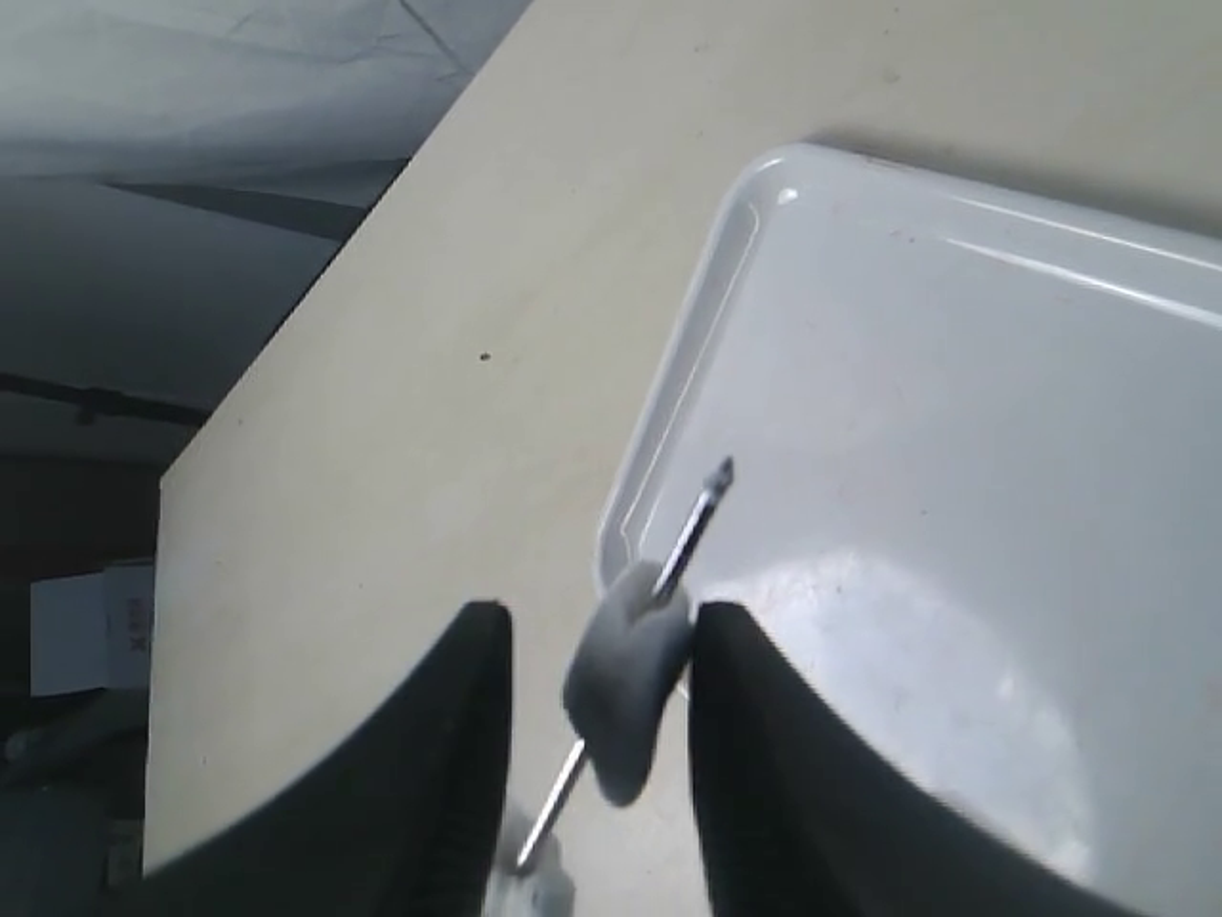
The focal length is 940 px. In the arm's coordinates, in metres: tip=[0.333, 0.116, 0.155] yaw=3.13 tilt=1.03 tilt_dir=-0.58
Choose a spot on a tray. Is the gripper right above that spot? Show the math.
Tray: at (955, 480)
Going straight down, the gripper lands at: (1188, 619)
Error right in the image ≈ -0.059 m
Error up in the image ≈ 0.034 m
Image right, in the arm's axes = (cos(yaw), sin(yaw)) = (cos(3.13), sin(3.13)) = (-1.000, 0.012)
Image up, in the arm's axes = (-sin(yaw), cos(yaw)) = (-0.012, -1.000)
Move = error right * image right + error up * image up = -0.059 * (-1.000, 0.012) + 0.034 * (-0.012, -1.000) = (0.059, -0.035) m
Target = tip + move = (0.333, 0.116) + (0.059, -0.035) = (0.392, 0.081) m
Length of the move = sqrt(0.059^2 + (-0.035)^2) = 0.069 m
Lined up (within 0.02 m)? 0.069 >= 0.02, so no
